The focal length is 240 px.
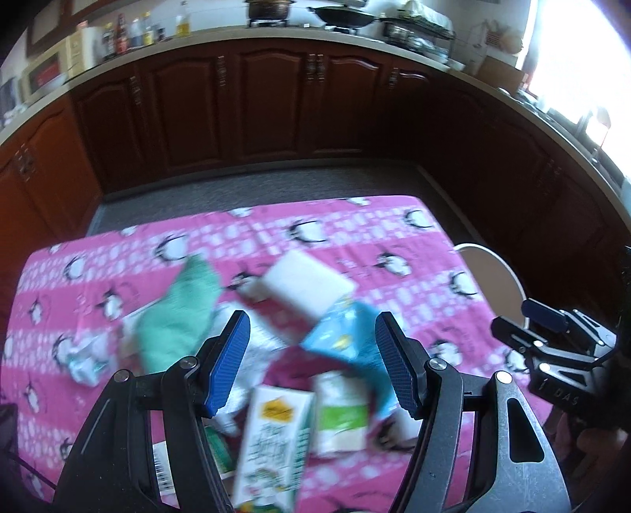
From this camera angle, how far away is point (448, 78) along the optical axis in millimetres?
952

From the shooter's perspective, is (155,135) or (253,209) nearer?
(253,209)

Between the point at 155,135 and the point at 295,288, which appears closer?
the point at 295,288

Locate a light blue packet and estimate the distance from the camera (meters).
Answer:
(347, 339), 0.217 meters

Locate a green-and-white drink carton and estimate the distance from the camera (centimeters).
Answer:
(272,442), 14.8 centimeters

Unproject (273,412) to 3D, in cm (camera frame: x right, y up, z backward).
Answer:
(-3.1, -12.3, -16.6)

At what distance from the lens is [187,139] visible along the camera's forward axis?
37.75 inches

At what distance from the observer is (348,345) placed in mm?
212

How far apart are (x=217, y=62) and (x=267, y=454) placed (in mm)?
1181

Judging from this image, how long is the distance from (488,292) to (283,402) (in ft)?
1.963

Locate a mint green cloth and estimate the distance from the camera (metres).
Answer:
(182,316), 0.188 metres

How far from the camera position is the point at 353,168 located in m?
1.417

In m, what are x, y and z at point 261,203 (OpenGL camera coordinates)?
(-0.246, 0.268, -1.141)

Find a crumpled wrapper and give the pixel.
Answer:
(85, 361)

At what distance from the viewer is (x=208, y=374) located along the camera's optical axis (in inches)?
2.80

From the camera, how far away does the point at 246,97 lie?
2.935ft

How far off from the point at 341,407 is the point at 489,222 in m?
1.278

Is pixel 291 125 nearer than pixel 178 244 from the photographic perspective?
No

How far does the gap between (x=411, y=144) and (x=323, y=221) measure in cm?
136.9

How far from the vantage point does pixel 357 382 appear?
0.204 metres

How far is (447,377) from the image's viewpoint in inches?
2.57

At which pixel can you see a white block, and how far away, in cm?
(308, 280), 25.6 cm
